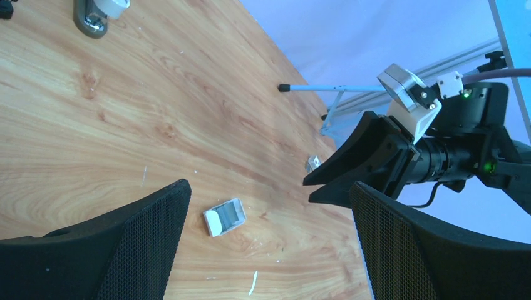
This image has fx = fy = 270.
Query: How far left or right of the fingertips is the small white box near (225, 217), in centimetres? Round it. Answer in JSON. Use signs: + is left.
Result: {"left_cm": 5}
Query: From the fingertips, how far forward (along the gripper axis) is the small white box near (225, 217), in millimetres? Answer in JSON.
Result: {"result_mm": 67}
